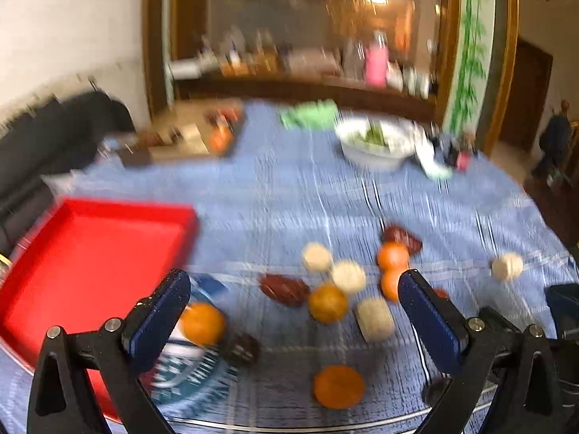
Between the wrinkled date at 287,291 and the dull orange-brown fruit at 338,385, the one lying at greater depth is the wrinkled date.
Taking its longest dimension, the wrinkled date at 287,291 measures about 4.3 cm.
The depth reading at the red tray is 21.8 cm.
